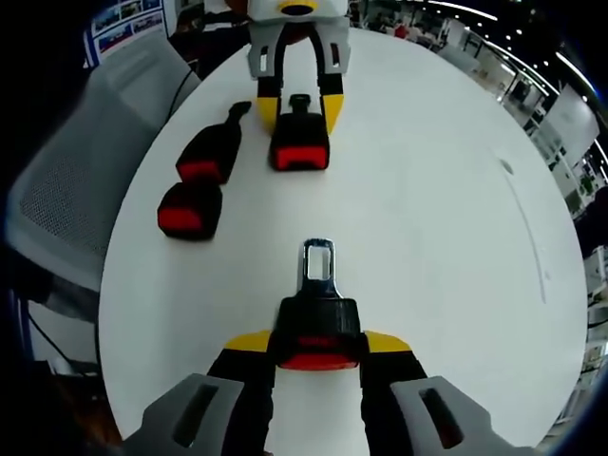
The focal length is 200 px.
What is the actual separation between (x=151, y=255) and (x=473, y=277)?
1.066ft

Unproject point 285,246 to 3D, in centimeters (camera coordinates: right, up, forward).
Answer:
(-2.0, -0.8, 16.1)

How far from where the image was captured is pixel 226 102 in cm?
25.0

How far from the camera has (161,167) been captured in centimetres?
19.2

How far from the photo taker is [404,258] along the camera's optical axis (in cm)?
16.2

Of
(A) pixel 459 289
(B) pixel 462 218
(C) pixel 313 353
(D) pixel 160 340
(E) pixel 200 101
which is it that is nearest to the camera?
(C) pixel 313 353

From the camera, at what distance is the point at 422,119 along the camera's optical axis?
0.261 meters

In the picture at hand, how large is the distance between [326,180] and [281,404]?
0.657 ft

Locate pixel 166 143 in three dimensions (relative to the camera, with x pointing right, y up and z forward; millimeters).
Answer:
(-204, 131, 211)

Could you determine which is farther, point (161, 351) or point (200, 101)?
point (200, 101)

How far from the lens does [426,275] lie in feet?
0.516

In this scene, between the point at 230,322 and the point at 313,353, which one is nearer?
the point at 313,353

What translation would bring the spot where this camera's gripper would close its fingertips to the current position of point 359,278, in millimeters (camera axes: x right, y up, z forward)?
(35, 28, 28)

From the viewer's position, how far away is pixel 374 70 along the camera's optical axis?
0.342 m

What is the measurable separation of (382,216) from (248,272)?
0.127 meters

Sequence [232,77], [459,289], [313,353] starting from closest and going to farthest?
1. [313,353]
2. [459,289]
3. [232,77]

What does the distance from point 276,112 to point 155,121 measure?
0.268 metres

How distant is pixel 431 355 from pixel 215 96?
459 millimetres

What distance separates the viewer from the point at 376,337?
90 millimetres

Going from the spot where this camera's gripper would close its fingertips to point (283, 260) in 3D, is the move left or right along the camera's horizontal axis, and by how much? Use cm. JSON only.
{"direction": "left", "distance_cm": 2.5}

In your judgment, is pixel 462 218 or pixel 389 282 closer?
pixel 389 282

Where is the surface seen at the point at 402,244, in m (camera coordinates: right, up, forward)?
(0.082, -0.008, 0.168)

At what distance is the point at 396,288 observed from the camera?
0.152 meters

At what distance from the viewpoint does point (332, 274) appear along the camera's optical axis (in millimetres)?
150

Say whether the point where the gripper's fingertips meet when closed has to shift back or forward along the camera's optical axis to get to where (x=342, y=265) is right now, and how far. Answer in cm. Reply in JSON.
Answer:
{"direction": "forward", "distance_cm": 3.2}

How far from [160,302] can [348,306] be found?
6.16 inches

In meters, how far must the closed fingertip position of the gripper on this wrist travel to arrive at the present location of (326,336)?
0.026
